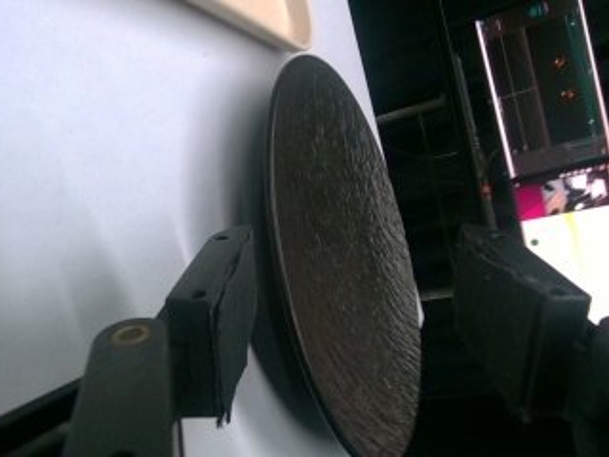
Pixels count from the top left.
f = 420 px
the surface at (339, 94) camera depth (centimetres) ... 24.4
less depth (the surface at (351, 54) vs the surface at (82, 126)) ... surface at (82, 126)
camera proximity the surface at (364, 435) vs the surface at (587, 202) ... surface at (364, 435)
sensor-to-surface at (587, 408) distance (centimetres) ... 6.1
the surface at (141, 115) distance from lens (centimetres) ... 12.3
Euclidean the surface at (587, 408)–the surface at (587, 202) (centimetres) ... 167.3
